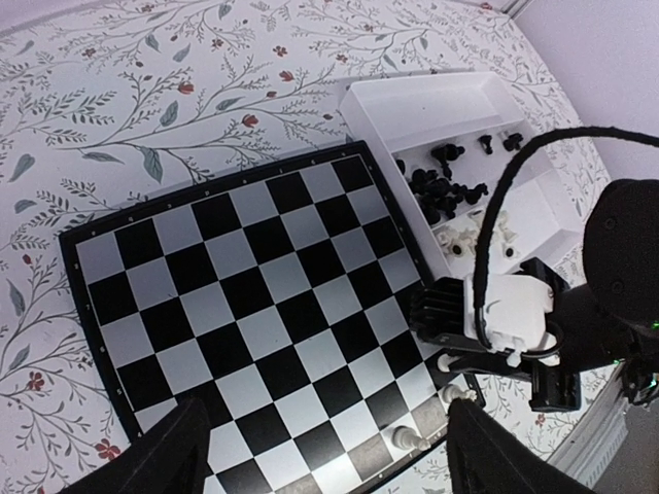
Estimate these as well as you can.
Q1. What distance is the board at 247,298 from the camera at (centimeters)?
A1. 24.9cm

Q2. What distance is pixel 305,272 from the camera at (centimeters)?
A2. 26.8cm

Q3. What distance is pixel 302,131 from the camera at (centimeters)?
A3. 32.7cm

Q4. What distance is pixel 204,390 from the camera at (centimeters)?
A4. 21.9cm

